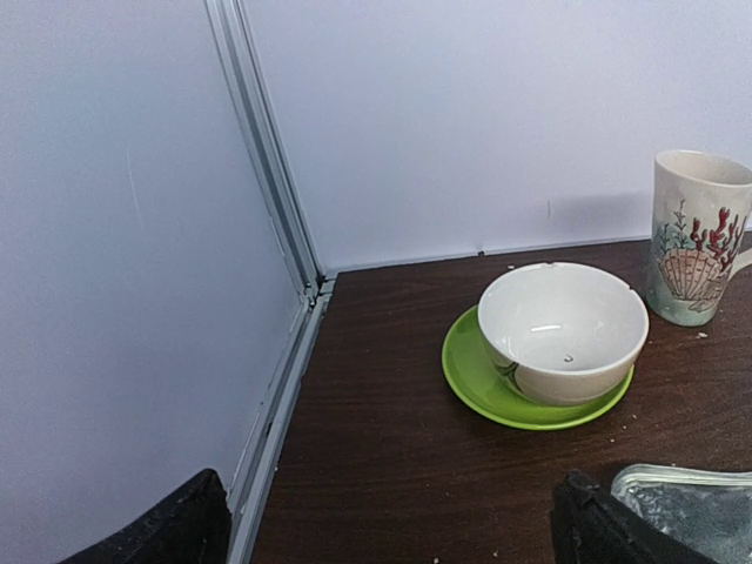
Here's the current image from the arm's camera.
the green saucer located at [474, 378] distance to camera:
0.28 m
the shell-patterned mug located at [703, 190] up/down offset (gripper frame):
up by 0.07 m
jaw tip to the white bowl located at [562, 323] distance:
0.24 m
